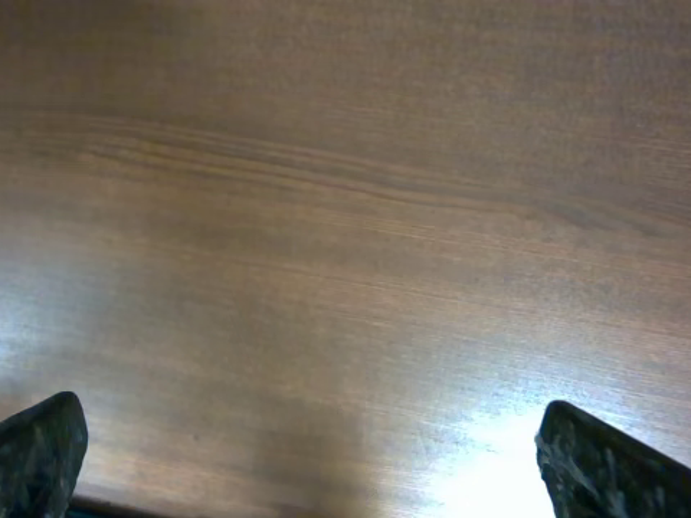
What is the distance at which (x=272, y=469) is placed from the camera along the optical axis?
0.411m

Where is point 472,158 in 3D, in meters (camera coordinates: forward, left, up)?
(0.378, -0.101, 0.080)

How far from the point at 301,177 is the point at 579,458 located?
330mm

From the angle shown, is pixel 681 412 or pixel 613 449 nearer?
pixel 613 449

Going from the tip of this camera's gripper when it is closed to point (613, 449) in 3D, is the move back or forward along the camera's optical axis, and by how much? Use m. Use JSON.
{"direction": "back", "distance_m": 0.019}

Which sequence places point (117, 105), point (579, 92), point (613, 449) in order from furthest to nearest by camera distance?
point (117, 105)
point (579, 92)
point (613, 449)

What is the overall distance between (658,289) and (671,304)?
0.59 inches

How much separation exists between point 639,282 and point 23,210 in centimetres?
52.8

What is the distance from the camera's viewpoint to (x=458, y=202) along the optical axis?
0.382 metres

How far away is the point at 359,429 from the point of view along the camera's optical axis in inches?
15.84

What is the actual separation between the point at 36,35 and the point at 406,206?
358 millimetres

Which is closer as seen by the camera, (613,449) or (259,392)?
(613,449)

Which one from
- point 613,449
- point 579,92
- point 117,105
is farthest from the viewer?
point 117,105

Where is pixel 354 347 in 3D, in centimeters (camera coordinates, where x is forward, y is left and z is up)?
(39.7, -0.7, -7.5)

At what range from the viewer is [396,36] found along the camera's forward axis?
37.4 centimetres

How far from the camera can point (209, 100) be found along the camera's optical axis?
0.388 m

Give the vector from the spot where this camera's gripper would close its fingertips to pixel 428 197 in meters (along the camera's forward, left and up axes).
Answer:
(0.288, -0.073, 0.084)

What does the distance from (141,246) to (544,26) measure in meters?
0.375

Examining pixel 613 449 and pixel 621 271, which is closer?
pixel 613 449

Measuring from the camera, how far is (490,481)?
15.70 inches

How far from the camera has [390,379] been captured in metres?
0.397

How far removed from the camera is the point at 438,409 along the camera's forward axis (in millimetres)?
397

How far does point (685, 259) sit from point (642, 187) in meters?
0.065

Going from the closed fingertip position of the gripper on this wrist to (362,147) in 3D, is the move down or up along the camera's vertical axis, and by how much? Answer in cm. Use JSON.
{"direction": "up", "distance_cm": 12.5}

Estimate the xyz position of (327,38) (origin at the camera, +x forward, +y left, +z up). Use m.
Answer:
(0.378, 0.015, 0.180)

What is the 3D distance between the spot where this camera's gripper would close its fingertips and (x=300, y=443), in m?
0.339

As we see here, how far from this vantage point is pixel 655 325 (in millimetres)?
380
